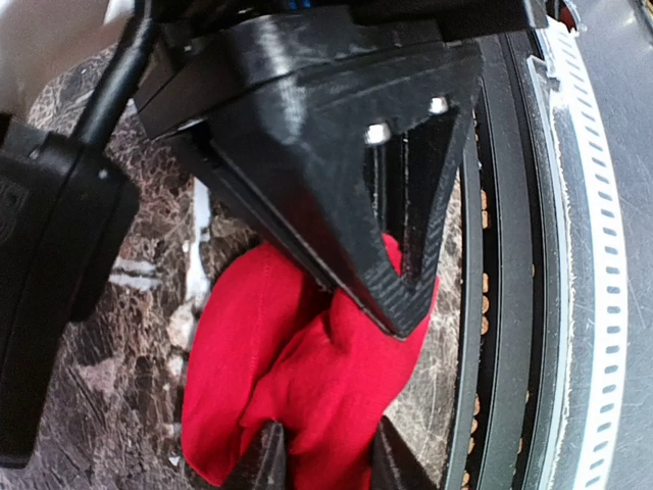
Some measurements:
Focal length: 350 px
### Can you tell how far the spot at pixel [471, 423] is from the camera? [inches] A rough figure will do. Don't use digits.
Five inches

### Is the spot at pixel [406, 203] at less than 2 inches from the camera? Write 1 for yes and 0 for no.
0

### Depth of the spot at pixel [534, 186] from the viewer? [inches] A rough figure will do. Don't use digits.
Six inches

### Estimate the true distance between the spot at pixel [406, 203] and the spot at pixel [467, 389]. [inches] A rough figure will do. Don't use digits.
Three inches

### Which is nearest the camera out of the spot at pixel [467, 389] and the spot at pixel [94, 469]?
The spot at pixel [94, 469]

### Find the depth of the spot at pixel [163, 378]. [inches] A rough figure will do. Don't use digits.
Four inches

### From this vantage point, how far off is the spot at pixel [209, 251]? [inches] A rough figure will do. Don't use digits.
Four inches

